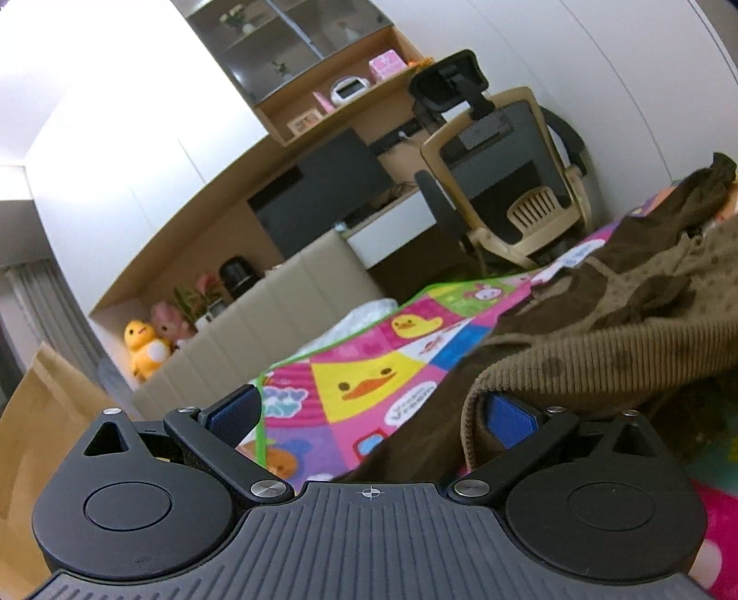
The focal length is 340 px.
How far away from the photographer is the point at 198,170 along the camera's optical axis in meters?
1.396

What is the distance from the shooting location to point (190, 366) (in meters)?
1.485

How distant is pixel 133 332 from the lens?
1.662 metres

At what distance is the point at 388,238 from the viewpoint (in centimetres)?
145.5

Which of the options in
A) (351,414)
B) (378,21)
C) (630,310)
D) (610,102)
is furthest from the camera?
(378,21)

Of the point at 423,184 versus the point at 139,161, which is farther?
the point at 139,161

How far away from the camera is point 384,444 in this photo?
0.385 metres

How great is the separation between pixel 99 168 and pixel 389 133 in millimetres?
1723

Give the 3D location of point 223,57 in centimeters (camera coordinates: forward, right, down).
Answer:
(163.1, -96.5, -157.0)

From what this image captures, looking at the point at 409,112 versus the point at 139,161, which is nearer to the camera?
the point at 139,161

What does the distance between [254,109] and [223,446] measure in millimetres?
1732

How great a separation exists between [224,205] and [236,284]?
0.454 meters

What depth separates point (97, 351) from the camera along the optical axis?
6.311 feet

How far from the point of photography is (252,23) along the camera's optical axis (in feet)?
5.205

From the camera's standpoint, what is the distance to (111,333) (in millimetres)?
1638

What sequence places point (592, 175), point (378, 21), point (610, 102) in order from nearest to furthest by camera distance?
point (610, 102), point (592, 175), point (378, 21)

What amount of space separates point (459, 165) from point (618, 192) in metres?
0.607

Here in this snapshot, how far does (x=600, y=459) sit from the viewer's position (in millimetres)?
61

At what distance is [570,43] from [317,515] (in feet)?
3.879

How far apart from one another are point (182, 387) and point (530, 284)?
5.282ft

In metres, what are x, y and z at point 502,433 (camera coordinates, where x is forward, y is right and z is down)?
(0.111, 0.045, 0.045)

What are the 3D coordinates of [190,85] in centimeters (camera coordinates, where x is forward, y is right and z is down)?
(132.6, -95.2, -112.6)

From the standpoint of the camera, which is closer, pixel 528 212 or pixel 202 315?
pixel 528 212
